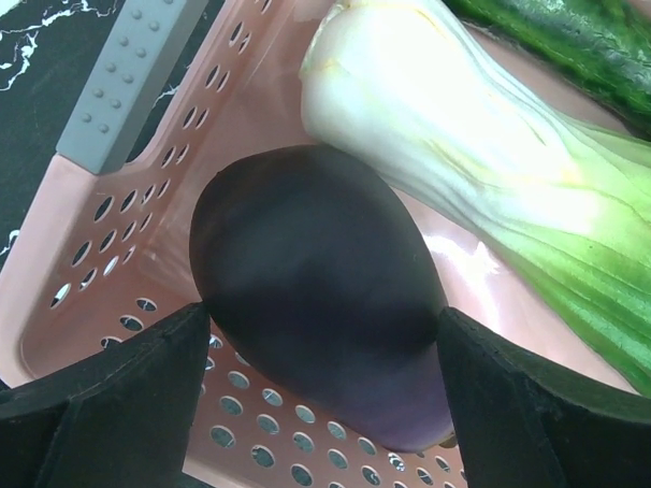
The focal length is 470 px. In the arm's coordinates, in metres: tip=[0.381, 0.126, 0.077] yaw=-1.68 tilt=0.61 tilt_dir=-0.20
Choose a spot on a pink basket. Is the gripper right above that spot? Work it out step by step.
Pink basket: at (95, 278)
Where the gripper would land: (321, 317)
Gap right in the picture ~ -0.073 m
Gap up in the picture ~ 0.011 m
Picture right, in the arm's axes = (cos(yaw), sin(yaw)) = (cos(-1.68), sin(-1.68)) = (-0.109, -0.994)
Picture up, in the arm's axes = (-sin(yaw), cos(yaw)) = (0.994, -0.109)
Move = gap right * picture right + gap up * picture up = -0.073 * (-0.109, -0.994) + 0.011 * (0.994, -0.109) = (0.019, 0.071) m
Target = tip + move = (0.381, 0.126) + (0.019, 0.071) = (0.400, 0.197) m
Distance to move = sqrt(0.019**2 + 0.071**2) = 0.073 m
Lined up (within 0.02 m)? 0.073 >= 0.02, so no
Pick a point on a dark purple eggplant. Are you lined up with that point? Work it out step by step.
Dark purple eggplant: at (319, 285)
Where the gripper would land: (321, 317)
Gap right in the picture ~ -0.002 m
Gap up in the picture ~ 0.014 m
Picture right, in the arm's axes = (cos(yaw), sin(yaw)) = (cos(-1.68), sin(-1.68)) = (-0.109, -0.994)
Picture up, in the arm's axes = (-sin(yaw), cos(yaw)) = (0.994, -0.109)
Move = gap right * picture right + gap up * picture up = -0.002 * (-0.109, -0.994) + 0.014 * (0.994, -0.109) = (0.014, 0.000) m
Target = tip + move = (0.381, 0.126) + (0.014, 0.000) = (0.395, 0.126) m
Distance to move = sqrt(0.014**2 + 0.000**2) = 0.014 m
Lined up (within 0.02 m)? 0.014 < 0.02, so yes
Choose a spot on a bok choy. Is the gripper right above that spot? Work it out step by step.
Bok choy: at (642, 233)
Where the gripper would land: (321, 317)
Gap right in the picture ~ 0.106 m
Gap up in the picture ~ 0.026 m
Picture right, in the arm's axes = (cos(yaw), sin(yaw)) = (cos(-1.68), sin(-1.68)) = (-0.109, -0.994)
Picture up, in the arm's axes = (-sin(yaw), cos(yaw)) = (0.994, -0.109)
Move = gap right * picture right + gap up * picture up = 0.106 * (-0.109, -0.994) + 0.026 * (0.994, -0.109) = (0.014, -0.108) m
Target = tip + move = (0.381, 0.126) + (0.014, -0.108) = (0.395, 0.018) m
Distance to move = sqrt(0.014**2 + (-0.108)**2) = 0.109 m
Lined up (within 0.02 m)? 0.109 >= 0.02, so no
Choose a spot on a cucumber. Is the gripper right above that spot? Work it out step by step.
Cucumber: at (601, 43)
Where the gripper would land: (321, 317)
Gap right in the picture ~ 0.097 m
Gap up in the picture ~ 0.088 m
Picture right, in the arm's axes = (cos(yaw), sin(yaw)) = (cos(-1.68), sin(-1.68)) = (-0.109, -0.994)
Picture up, in the arm's axes = (-sin(yaw), cos(yaw)) = (0.994, -0.109)
Move = gap right * picture right + gap up * picture up = 0.097 * (-0.109, -0.994) + 0.088 * (0.994, -0.109) = (0.077, -0.106) m
Target = tip + move = (0.381, 0.126) + (0.077, -0.106) = (0.458, 0.020) m
Distance to move = sqrt(0.077**2 + (-0.106)**2) = 0.131 m
Lined up (within 0.02 m)? 0.131 >= 0.02, so no
